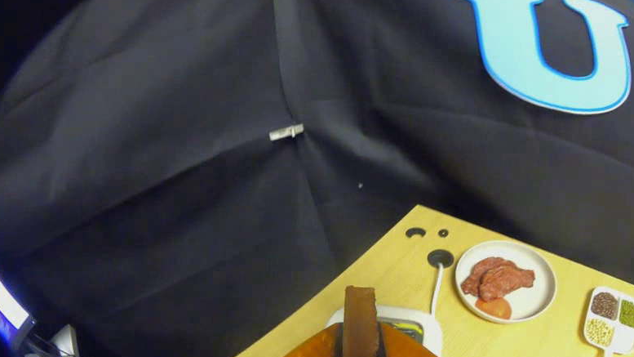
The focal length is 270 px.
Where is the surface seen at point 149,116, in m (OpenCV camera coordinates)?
(-0.392, -0.182, 0.518)

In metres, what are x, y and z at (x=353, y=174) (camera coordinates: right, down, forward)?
(0.115, -0.016, 0.842)

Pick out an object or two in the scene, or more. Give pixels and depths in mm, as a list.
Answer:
- pale wooden table [529, 351]: 222 mm
- white toaster [418, 324]: 206 mm

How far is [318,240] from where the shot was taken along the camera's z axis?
0.935 m

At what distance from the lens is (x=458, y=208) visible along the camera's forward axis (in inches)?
23.80

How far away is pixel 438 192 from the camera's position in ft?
2.092

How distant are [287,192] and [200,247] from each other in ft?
1.077

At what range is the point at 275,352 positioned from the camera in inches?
13.49

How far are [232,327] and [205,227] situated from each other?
409 millimetres

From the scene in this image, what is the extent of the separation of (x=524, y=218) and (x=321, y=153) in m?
0.617

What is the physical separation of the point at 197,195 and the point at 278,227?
295mm

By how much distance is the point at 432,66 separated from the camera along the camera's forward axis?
491 millimetres

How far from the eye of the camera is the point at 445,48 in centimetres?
44.4

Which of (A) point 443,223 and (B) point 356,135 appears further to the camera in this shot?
(B) point 356,135

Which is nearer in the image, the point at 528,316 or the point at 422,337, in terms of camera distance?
the point at 422,337

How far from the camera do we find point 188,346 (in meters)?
0.623

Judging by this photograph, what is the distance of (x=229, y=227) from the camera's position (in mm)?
724

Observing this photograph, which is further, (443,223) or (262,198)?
(262,198)
